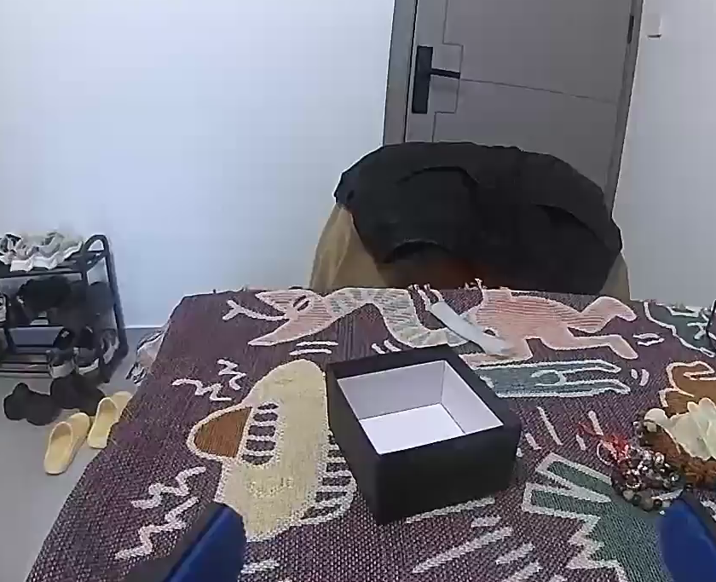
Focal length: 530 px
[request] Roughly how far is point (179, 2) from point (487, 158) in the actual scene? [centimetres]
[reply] roughly 135.2 cm
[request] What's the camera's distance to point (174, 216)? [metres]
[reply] roughly 1.847 m
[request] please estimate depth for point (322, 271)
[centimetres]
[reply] roughly 81.8 cm
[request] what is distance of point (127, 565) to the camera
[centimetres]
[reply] roughly 27.9 cm
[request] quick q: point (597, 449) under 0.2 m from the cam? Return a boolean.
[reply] false
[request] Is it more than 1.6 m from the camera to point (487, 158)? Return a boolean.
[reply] false
